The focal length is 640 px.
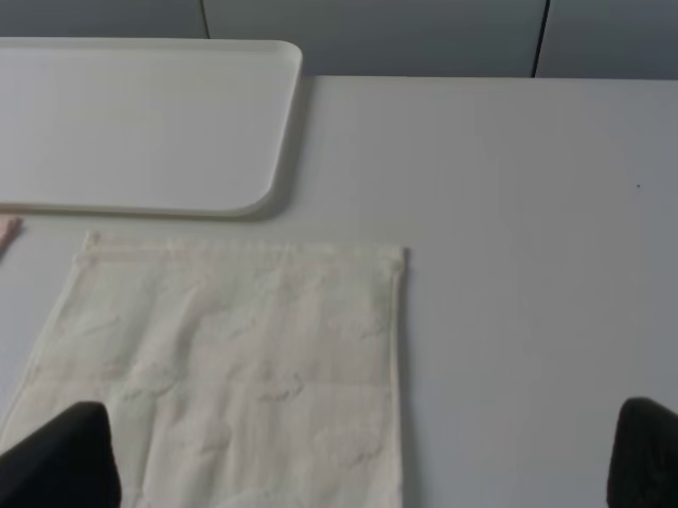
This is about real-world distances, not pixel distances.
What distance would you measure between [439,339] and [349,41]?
428 mm

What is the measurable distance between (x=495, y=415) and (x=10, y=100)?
552 millimetres

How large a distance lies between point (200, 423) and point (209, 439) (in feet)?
0.04

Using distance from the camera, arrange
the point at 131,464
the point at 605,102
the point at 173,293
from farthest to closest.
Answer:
the point at 605,102 → the point at 173,293 → the point at 131,464

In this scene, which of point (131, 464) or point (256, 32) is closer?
point (131, 464)

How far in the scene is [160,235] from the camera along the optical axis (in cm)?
51.3

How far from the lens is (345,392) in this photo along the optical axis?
41.1cm

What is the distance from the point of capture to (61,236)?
51.4 cm

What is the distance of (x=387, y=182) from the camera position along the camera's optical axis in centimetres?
54.5

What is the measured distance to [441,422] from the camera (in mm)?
399

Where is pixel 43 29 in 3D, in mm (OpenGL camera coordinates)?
(-350, 267, -766)

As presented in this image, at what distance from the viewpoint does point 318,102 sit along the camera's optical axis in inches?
24.60

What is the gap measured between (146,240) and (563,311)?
1.036ft

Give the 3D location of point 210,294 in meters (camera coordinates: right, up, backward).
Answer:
(-0.095, -0.028, -0.469)

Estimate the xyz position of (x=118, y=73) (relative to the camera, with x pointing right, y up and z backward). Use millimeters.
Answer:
(-232, 190, -677)

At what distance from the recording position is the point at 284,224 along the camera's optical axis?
0.52 metres

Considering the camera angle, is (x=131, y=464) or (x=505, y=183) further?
(x=505, y=183)

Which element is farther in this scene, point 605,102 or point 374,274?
point 605,102

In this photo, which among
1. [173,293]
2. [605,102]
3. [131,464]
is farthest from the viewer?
[605,102]

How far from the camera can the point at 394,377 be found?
418 millimetres

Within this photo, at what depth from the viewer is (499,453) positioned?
15.15 inches

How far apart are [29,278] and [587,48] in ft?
1.98

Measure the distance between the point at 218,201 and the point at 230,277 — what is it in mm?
92
